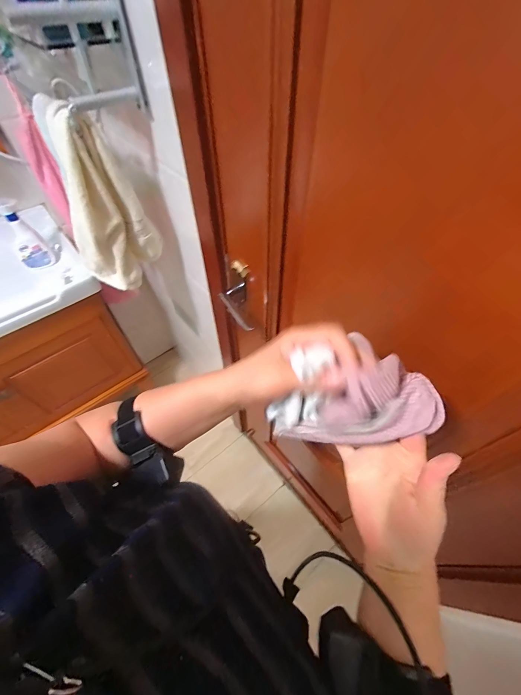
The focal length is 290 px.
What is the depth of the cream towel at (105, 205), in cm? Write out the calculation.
Edge pixels: (35, 95), (141, 283)
Real size ≈ 45.8 cm
Apparent size = sqrt((141 - 35)^2 + (283 - 95)^2) = 216 px
Depth = focal length * real size / apparent size = 290 * 45.8 / 216 = 61.5 cm
